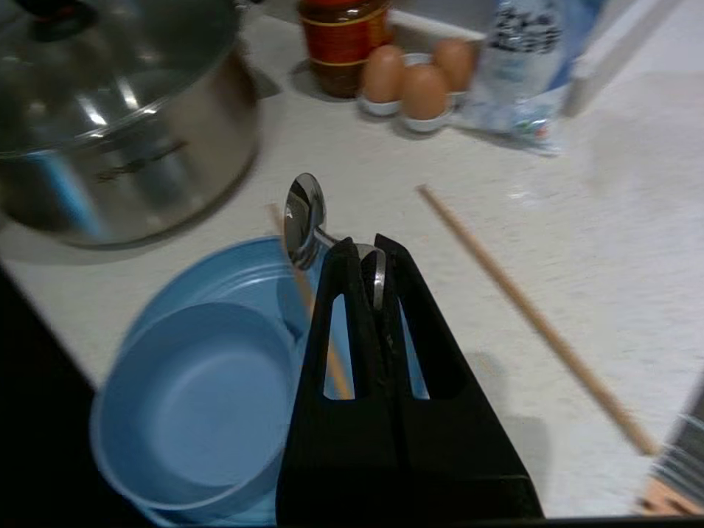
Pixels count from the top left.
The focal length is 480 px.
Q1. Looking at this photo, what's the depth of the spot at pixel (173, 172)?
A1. 370 mm, roughly.

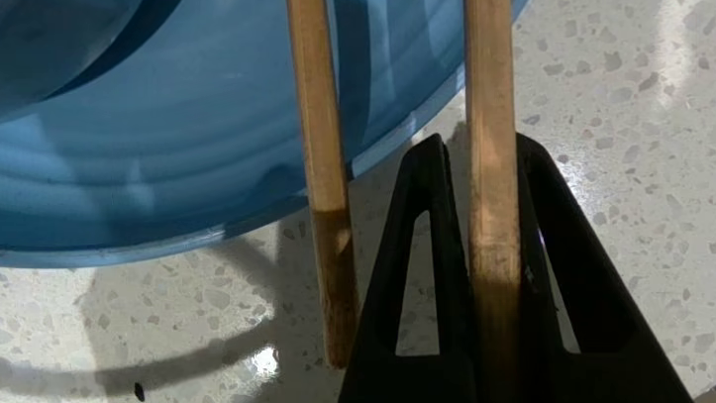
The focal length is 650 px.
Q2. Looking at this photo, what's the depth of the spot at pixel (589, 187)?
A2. 157 mm, roughly.

